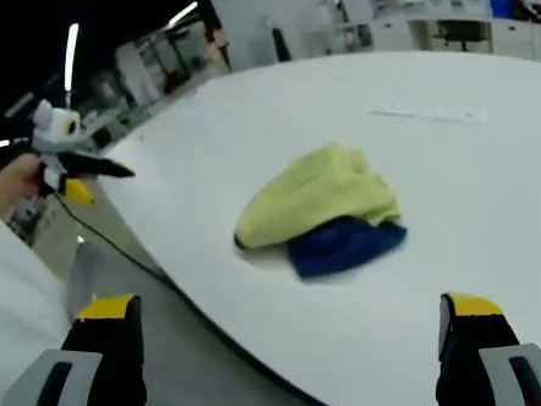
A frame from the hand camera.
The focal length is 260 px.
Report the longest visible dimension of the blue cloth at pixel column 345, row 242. 0.147 meters
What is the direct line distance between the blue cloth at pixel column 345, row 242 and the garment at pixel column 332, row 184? 0.080 meters
